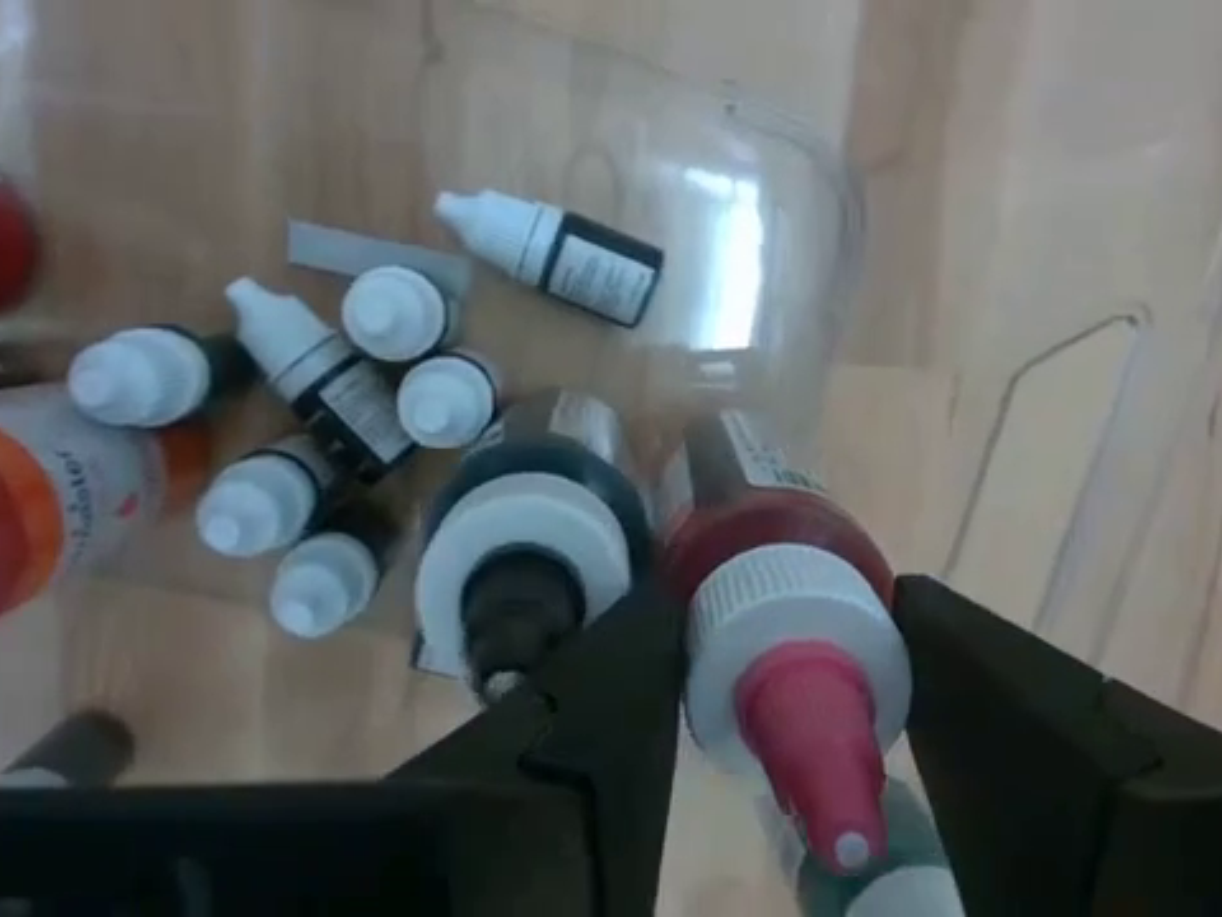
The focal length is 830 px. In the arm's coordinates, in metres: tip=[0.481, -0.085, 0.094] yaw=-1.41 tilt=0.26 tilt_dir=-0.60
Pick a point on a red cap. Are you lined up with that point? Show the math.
Red cap: at (803, 701)
Going straight down, the gripper lands at: (787, 602)
Error right in the image ≈ -0.005 m
Error up in the image ≈ -0.002 m
Image right, in the arm's axes = (cos(yaw), sin(yaw)) = (cos(-1.41), sin(-1.41)) = (0.160, -0.987)
Image up, in the arm's axes = (-sin(yaw), cos(yaw)) = (0.987, 0.160)
Move = error right × image right + error up × image up = -0.005 × (0.160, -0.987) + (-0.002) × (0.987, 0.160) = (-0.003, 0.005) m
Target = tip + move = (0.481, -0.085) + (-0.003, 0.005) = (0.478, -0.080) m
Distance to move = √((-0.003)² + 0.005²) = 0.006 m
Lined up (within 0.02 m)? 0.006 < 0.02, so yes
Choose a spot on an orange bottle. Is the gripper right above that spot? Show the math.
Orange bottle: at (29, 485)
Going straight down, the gripper lands at: (787, 602)
Error right in the image ≈ -0.107 m
Error up in the image ≈ 0.012 m
Image right, in the arm's axes = (cos(yaw), sin(yaw)) = (cos(-1.41), sin(-1.41)) = (0.160, -0.987)
Image up, in the arm's axes = (-sin(yaw), cos(yaw)) = (0.987, 0.160)
Move = error right × image right + error up × image up = -0.107 × (0.160, -0.987) + 0.012 × (0.987, 0.160) = (-0.005, 0.108) m
Target = tip + move = (0.481, -0.085) + (-0.005, 0.108) = (0.476, 0.023) m
Distance to move = √((-0.005)² + 0.108²) = 0.108 m
Lined up (within 0.02 m)? 0.108 ≥ 0.02, so no
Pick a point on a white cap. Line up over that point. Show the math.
White cap: at (141, 378)
Going straight down, the gripper lands at: (787, 602)
Error right in the image ≈ -0.101 m
Error up in the image ≈ 0.027 m
Image right, in the arm's axes = (cos(yaw), sin(yaw)) = (cos(-1.41), sin(-1.41)) = (0.160, -0.987)
Image up, in the arm's axes = (-sin(yaw), cos(yaw)) = (0.987, 0.160)
Move = error right × image right + error up × image up = -0.101 × (0.160, -0.987) + 0.027 × (0.987, 0.160) = (0.010, 0.104) m
Target = tip + move = (0.481, -0.085) + (0.010, 0.104) = (0.491, 0.019) m
Distance to move = √(0.010² + 0.104²) = 0.104 m
Lined up already (within 0.02 m)? 0.104 ≥ 0.02, so no
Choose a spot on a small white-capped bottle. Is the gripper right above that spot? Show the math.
Small white-capped bottle: at (395, 306)
Going straight down, the gripper lands at: (787, 602)
Error right in the image ≈ -0.058 m
Error up in the image ≈ 0.039 m
Image right, in the arm's axes = (cos(yaw), sin(yaw)) = (cos(-1.41), sin(-1.41)) = (0.160, -0.987)
Image up, in the arm's axes = (-sin(yaw), cos(yaw)) = (0.987, 0.160)
Move = error right × image right + error up × image up = -0.058 × (0.160, -0.987) + 0.039 × (0.987, 0.160) = (0.029, 0.063) m
Target = tip + move = (0.481, -0.085) + (0.029, 0.063) = (0.510, -0.022) m
Distance to move = √(0.029² + 0.063²) = 0.069 m
Lined up (within 0.02 m)? 0.069 ≥ 0.02, so no
